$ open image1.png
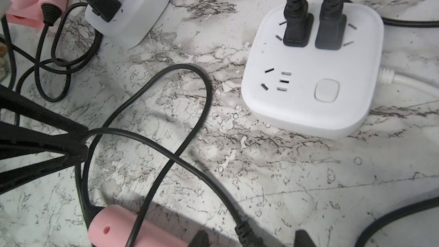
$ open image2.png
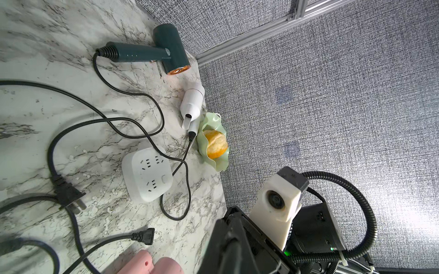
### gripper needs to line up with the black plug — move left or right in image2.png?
left

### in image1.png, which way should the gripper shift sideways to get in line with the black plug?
right

